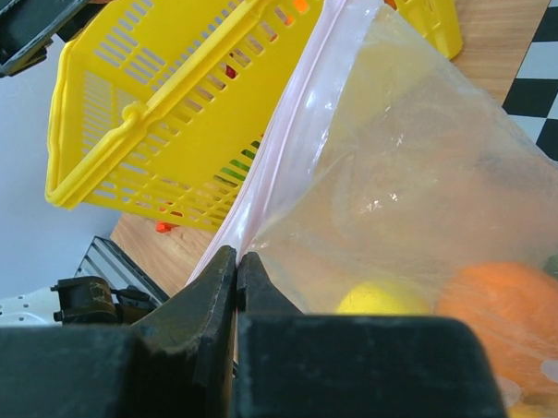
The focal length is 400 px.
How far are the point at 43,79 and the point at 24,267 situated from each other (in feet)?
1.168

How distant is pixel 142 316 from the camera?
56.2 cm

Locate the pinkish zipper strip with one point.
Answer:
(273,146)

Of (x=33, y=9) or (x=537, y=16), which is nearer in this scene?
(x=33, y=9)

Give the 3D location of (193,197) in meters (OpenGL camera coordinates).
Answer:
(-0.102, 0.014, -0.467)

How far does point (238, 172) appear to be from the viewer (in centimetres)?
45.9

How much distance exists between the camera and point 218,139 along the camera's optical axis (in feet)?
1.327

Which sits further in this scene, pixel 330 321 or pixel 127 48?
pixel 127 48

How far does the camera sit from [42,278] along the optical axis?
76.2 cm

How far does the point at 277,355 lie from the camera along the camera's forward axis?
3.2 centimetres

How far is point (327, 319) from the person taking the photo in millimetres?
34

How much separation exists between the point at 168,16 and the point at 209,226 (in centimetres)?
31.2

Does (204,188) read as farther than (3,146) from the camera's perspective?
No

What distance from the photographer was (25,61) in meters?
0.236

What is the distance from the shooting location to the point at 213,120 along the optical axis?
1.253ft

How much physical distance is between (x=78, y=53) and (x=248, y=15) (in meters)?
0.385

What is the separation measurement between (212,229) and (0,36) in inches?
13.52

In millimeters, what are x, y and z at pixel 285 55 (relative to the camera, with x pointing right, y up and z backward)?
(6, 136, -353)
